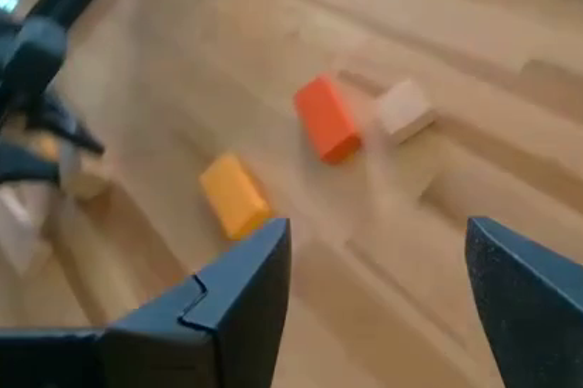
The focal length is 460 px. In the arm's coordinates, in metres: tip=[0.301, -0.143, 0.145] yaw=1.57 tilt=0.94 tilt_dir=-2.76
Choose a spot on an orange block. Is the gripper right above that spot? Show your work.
Orange block: pixel (320, 105)
Where the gripper would land: (501, 321)
Error right in the image ~ -0.095 m
Error up in the image ~ 0.144 m
Image right, in the arm's axes = (cos(yaw), sin(yaw)) = (cos(1.57), sin(1.57)) = (0.001, 1.000)
Image up, in the arm's axes = (-sin(yaw), cos(yaw)) = (-1.000, 0.001)
Move = error right * image right + error up * image up = -0.095 * (0.001, 1.000) + 0.144 * (-1.000, 0.001) = (-0.144, -0.095) m
Goal = tip + move = (0.301, -0.143) + (-0.144, -0.095) = (0.157, -0.238) m
Length of the move = sqrt((-0.144)**2 + (-0.095)**2) = 0.173 m
Lined up (within 0.02 m)? 0.173 >= 0.02, so no
